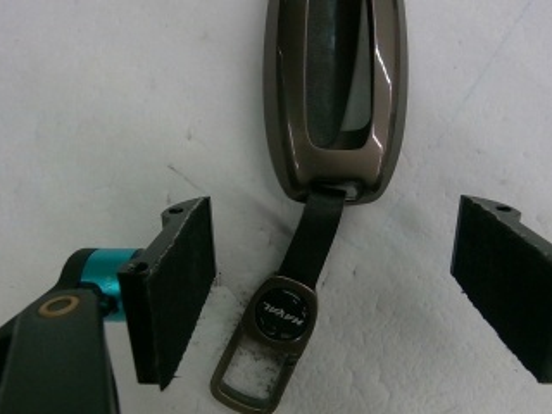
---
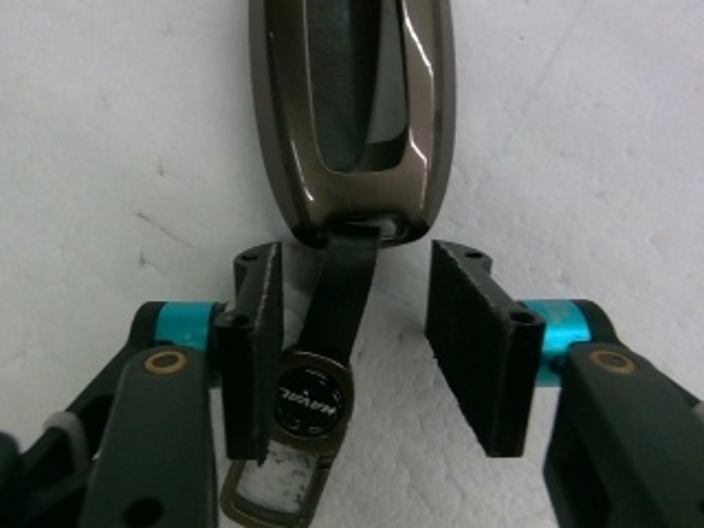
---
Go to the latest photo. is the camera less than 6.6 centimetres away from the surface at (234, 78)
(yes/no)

No

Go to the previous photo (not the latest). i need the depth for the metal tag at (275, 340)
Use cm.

Around 11.0 centimetres.

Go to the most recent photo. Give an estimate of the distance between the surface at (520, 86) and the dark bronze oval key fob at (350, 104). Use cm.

Around 4.5 centimetres.

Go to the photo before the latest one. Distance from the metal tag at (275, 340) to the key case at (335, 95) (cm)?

7.3 centimetres

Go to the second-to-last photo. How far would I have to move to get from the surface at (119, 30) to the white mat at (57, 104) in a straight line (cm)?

Around 3.1 centimetres.

